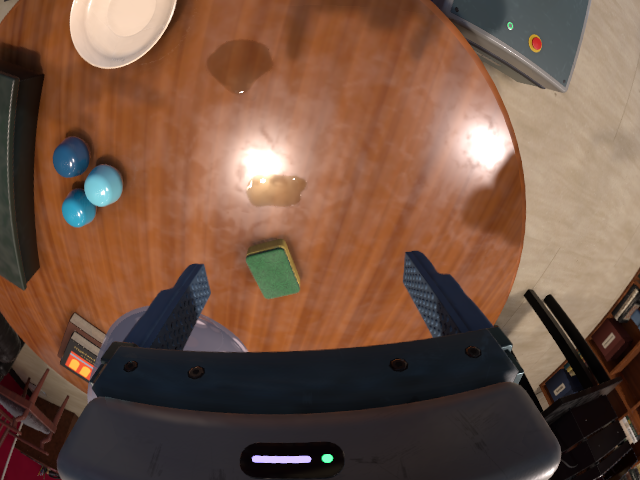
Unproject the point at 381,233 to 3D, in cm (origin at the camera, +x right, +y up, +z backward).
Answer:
(10.1, 1.1, -48.2)

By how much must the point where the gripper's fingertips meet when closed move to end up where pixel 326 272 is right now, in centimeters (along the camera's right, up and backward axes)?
(2.0, -3.8, -35.7)

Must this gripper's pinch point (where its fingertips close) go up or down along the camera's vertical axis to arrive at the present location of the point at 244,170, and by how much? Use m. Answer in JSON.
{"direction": "up", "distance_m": 0.118}

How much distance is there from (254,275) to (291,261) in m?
0.065

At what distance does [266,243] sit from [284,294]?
95 mm

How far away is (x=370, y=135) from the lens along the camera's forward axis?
393mm

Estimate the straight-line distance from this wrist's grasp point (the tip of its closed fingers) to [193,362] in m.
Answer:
0.098

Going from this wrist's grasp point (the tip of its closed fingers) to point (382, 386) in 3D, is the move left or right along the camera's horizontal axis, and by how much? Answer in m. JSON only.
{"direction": "right", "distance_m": 0.022}

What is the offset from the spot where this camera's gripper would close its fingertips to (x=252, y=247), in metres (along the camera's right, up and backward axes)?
(-0.100, 0.007, -0.311)

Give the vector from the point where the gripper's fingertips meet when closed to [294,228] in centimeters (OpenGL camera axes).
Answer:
(-3.2, 3.7, -30.5)

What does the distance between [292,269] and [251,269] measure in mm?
66

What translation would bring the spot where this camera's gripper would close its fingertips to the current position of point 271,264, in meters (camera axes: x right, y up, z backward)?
(-0.068, -0.020, -0.301)

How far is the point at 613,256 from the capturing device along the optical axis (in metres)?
1.291

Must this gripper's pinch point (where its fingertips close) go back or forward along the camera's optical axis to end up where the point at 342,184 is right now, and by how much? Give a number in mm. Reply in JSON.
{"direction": "forward", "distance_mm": 269}

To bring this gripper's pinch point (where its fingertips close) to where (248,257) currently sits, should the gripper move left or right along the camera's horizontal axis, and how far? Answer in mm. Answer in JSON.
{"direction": "left", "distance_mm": 102}

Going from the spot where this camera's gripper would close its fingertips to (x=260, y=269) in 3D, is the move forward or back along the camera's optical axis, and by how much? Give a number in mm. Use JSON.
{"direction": "forward", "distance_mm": 305}

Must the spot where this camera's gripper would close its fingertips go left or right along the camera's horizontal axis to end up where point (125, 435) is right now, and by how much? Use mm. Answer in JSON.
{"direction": "left", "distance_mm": 33}

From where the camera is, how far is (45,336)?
61.6 centimetres

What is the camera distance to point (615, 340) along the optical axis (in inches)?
59.67

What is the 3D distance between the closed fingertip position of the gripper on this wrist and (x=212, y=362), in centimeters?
9.6
